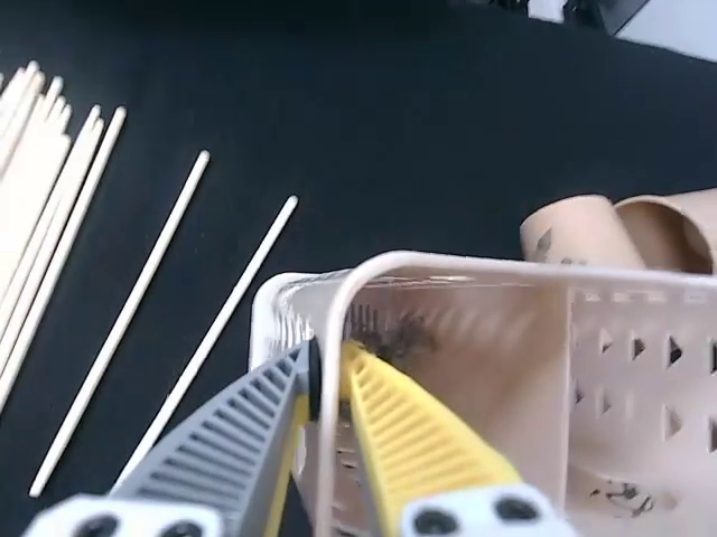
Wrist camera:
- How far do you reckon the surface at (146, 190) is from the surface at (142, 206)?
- I get 0.01 m.
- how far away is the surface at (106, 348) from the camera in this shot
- Around 0.25 m.
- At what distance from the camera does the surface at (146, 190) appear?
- The surface at (146, 190) sits about 0.28 m away.
